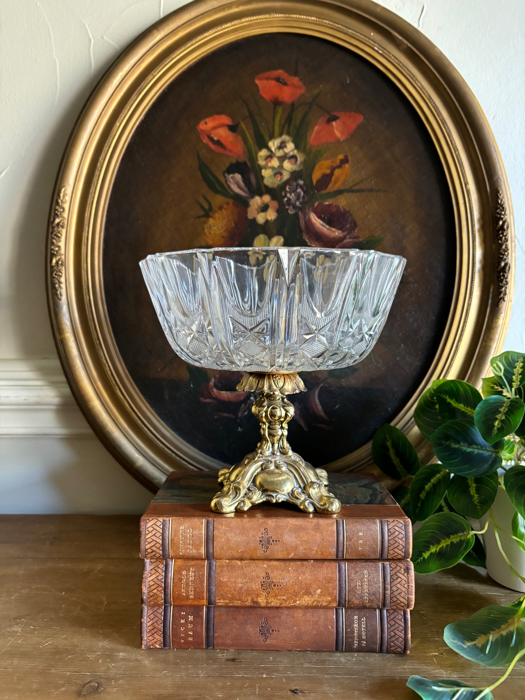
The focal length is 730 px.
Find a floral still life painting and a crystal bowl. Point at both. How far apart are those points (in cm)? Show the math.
Floral still life painting: at (281, 190), depth ≈ 71.7 cm
Crystal bowl: at (272, 304), depth ≈ 52.2 cm
Gap in the image plane ≈ 12.5 cm
Depth gap = 71.7 - 52.2 = 19.5 cm
Total distance = √(gap in the image plane² + depth gap²) = √(12.5² + 19.5²) = 23.2 cm
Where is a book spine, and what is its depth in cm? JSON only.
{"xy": [276, 628], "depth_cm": 53.6}
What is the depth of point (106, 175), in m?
0.725
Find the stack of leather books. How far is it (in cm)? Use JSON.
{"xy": [277, 573], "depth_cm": 53.6}
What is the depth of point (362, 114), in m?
0.711
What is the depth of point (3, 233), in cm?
75.7
